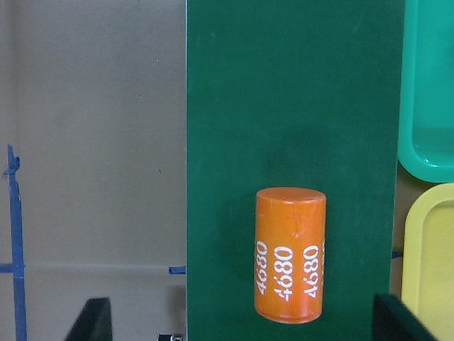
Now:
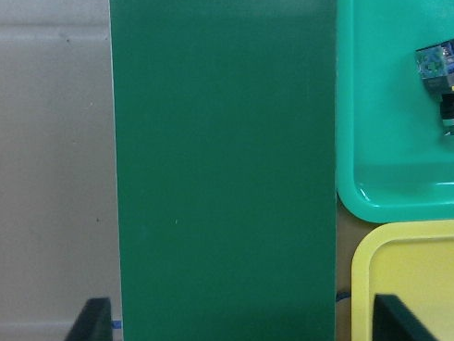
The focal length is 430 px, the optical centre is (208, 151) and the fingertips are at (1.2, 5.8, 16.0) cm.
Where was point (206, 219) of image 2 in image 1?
[270, 167]
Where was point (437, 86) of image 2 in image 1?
out of view
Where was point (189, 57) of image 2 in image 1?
[261, 11]
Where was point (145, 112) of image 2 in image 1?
[216, 62]
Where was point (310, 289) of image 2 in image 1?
[368, 240]
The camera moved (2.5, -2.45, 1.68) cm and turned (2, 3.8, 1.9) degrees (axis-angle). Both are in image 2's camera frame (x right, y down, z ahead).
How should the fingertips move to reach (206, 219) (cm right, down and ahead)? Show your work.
Match in image 1: (270, 167)
Lens distortion: small
With the camera's turn undone = (270, 167) rotated by (-2, -3.8, -1.9) degrees = (242, 180)
Shift in y = 180 - 219 = -39 px
Pixels from centre = 180 - 151 = 29 px
Depth = (focal length * move down - pixels from centre * move ahead) / shift = (430 * (-2.45) - 29 * 1.68) / (-39) = (-1053.5 - 48.72) / (-39) = -1102.22 / (-39) = 28.3 cm
Right of the camera = (x - centre x) * depth / focal length = (206 - 208) * 28.3 / 430 = -0.1 cm
Down from the camera = (y - centre y) * depth / focal length = (219 - 151) * 28.3 / 430 = 4.5 cm
Offset = (right, down, depth) - fingertips = (-0.1, 4.5, 28.3) - (1.2, 5.8, 16.0) = (-1.3, -1.3, 12.3) cm
If I closed now, would that point be between the fingertips? no
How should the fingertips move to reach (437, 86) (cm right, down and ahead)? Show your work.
Match in image 1: out of view, so can't triangulate
Estimated depth ~ 33.8 cm
Right of the camera = (x - centre x) * depth / focal length = (437 - 208) * 33.8 / 430 = 18.0 cm
Down from the camera = (y - centre y) * depth / focal length = (86 - 151) * 33.8 / 430 = -5.1 cm
Offset = (right, down, depth) - fingertips = (18.0, -5.1, 33.8) - (1.2, 5.8, 16.0) = (16.8, -10.9, 17.8) cm
If I closed now, would that point be between the fingertips? no
